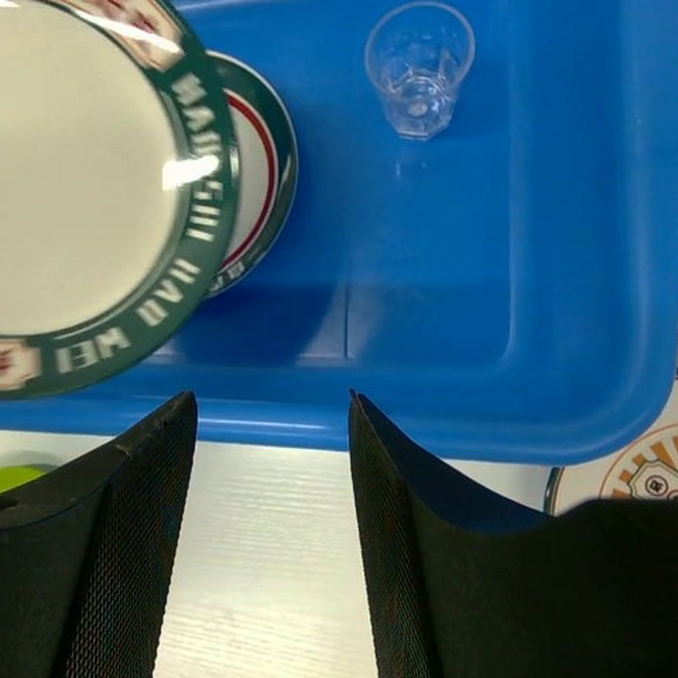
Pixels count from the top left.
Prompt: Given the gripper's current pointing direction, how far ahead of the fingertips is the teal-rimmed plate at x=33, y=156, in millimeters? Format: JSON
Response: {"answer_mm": 136}

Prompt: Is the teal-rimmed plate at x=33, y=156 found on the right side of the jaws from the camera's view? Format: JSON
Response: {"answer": false}

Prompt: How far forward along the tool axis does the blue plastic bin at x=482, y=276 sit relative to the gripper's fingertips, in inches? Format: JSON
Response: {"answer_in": 7.5}

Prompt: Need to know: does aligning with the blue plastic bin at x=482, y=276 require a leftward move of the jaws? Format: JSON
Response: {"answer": false}

